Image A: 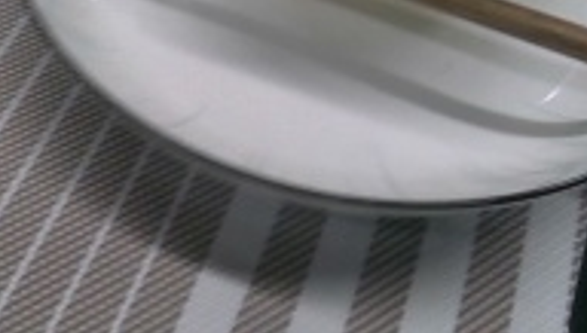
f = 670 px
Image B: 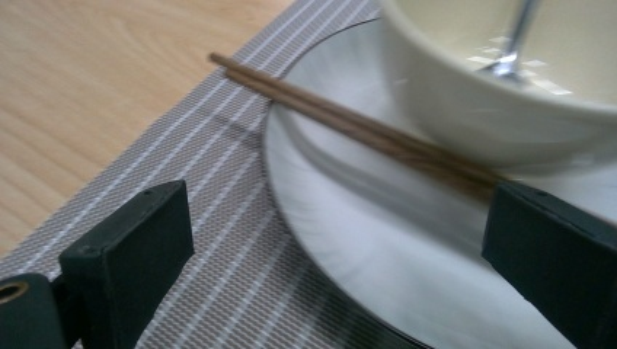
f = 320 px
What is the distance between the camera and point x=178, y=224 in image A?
It's about 6.1 in away.
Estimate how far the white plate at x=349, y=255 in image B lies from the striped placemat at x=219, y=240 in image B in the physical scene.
Estimated: 2.2 in.
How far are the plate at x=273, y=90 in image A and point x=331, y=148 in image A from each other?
Approximately 0.9 in.
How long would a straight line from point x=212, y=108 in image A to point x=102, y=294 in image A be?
Around 2.1 in.
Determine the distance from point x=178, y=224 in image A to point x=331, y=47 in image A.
Somewhere around 2.6 in.
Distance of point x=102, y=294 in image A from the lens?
It's 5.6 in away.
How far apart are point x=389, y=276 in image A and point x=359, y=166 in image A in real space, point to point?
Around 1.0 in.
